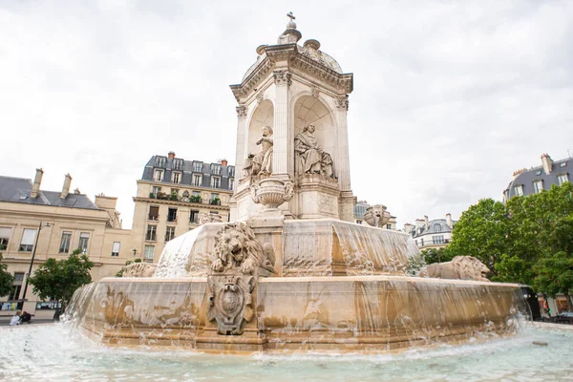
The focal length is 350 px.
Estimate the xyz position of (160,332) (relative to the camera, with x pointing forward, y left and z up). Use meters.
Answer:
(6.64, 2.39, -2.70)

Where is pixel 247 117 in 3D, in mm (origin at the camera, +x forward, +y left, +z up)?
(16703, 1854, 3501)

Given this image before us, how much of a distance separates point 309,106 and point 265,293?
1121cm

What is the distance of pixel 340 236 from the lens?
30.9ft

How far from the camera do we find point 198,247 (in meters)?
10.1

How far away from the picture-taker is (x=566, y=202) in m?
28.3

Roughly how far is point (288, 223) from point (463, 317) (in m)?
4.65

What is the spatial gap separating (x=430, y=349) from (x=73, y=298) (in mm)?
9890

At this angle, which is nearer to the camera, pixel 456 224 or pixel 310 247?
pixel 310 247

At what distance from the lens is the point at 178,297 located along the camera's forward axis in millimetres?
6863

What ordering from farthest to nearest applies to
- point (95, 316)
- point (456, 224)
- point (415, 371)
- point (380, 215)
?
point (456, 224), point (380, 215), point (95, 316), point (415, 371)

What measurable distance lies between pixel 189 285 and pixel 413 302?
4347 millimetres

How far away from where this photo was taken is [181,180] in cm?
5562

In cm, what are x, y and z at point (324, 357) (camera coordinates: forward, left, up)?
(571, -62, -273)

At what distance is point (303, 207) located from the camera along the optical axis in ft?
43.3

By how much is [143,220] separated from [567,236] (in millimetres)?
47710

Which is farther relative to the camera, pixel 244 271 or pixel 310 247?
pixel 310 247

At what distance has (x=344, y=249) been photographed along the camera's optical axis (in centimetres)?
937

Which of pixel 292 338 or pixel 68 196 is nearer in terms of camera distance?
pixel 292 338

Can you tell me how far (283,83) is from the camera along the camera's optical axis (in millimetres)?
14406

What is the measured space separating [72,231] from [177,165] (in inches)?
729

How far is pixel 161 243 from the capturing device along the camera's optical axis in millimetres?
49344

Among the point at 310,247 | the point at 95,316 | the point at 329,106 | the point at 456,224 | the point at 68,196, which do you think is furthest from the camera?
the point at 68,196
